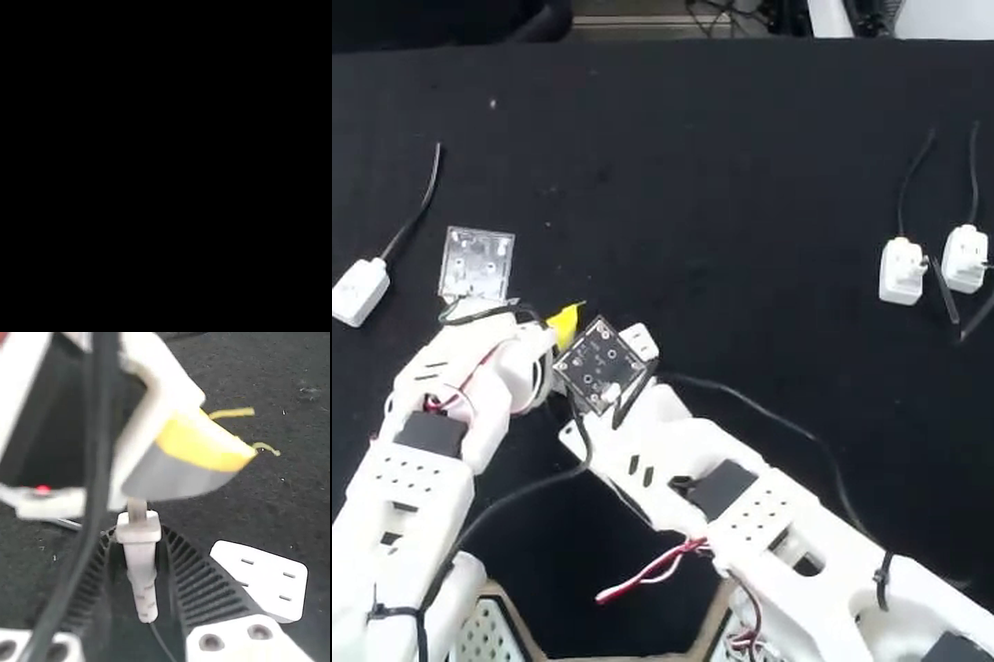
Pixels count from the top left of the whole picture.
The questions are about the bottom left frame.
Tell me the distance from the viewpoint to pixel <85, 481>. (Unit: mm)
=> approx. 69 mm
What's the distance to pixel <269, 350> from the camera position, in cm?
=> approx. 27.5 cm
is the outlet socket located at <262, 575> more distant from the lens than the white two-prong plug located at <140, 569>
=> yes
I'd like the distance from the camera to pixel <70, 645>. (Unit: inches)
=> approx. 2.8 in
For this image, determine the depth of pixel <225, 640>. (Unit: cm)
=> approx. 7.4 cm
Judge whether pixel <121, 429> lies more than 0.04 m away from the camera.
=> yes
